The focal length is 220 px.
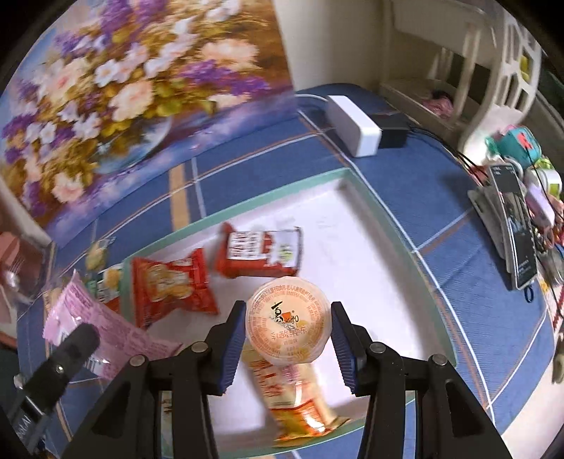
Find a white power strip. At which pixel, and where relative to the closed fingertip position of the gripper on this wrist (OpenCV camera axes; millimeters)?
[354,120], offset (88, -201, 105)

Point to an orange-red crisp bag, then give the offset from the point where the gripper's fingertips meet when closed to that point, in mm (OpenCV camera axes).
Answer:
(169, 286), offset (-101, -4, 37)

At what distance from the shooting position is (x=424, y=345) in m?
0.159

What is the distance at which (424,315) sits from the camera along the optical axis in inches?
6.48

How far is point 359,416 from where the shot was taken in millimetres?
139

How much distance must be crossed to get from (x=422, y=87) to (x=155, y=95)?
621 millimetres

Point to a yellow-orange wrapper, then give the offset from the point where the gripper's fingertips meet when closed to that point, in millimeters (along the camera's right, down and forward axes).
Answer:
[300,399], offset (9, 67, -6)

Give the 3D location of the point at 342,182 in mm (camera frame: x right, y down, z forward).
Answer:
(65, -76, 236)

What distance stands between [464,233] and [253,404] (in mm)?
301

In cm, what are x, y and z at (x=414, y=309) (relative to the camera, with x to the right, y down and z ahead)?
(12.2, 5.7, 17.3)

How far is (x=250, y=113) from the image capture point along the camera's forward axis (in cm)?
29.5

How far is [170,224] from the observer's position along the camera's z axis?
260 mm

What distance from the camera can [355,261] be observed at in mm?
205

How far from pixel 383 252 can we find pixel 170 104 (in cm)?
34.6

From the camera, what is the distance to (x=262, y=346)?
0.103 metres

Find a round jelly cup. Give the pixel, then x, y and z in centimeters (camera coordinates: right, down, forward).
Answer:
(287, 318), at (0.1, 3.6, 10.8)

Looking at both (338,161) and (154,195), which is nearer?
(338,161)

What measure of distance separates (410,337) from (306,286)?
131 millimetres

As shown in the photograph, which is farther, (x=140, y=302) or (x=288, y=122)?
(x=288, y=122)

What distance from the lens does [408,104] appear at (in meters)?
0.337
